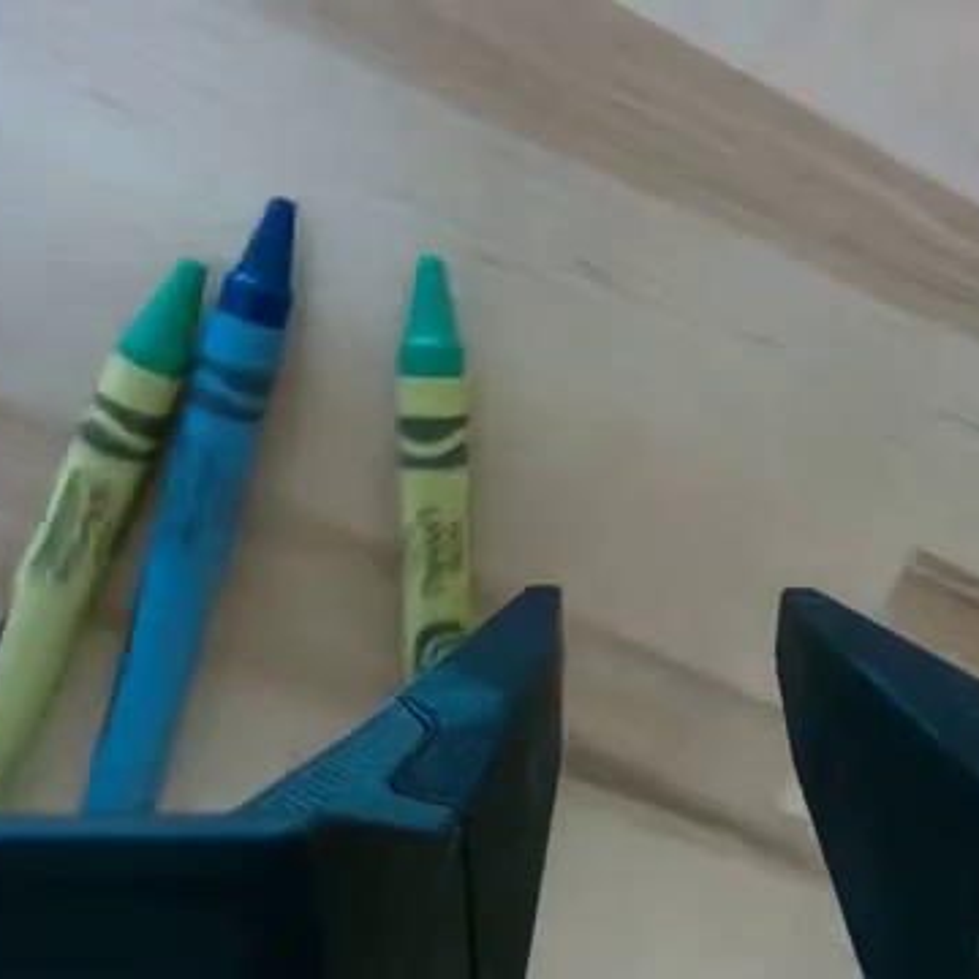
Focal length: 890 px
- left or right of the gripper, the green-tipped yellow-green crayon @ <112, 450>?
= left
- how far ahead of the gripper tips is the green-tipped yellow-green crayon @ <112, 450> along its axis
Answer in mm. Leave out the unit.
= 11
